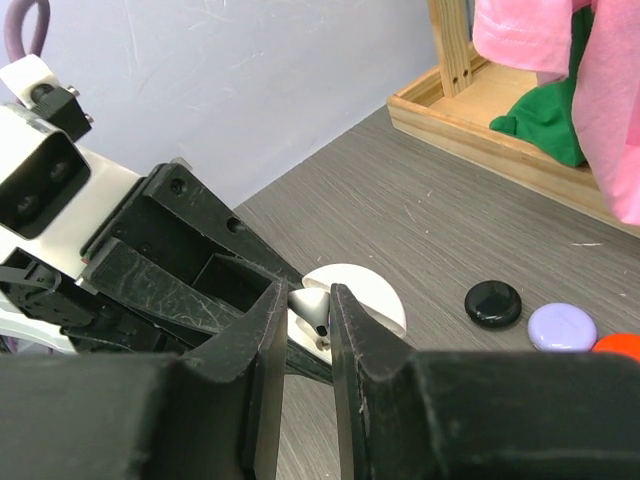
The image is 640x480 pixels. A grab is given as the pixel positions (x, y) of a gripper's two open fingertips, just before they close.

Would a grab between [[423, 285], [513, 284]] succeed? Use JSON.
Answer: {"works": false, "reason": "slips"}

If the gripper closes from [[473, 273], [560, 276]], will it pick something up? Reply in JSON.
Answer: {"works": false, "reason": "misses"}

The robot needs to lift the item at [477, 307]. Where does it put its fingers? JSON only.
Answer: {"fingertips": [[454, 311], [534, 307]]}

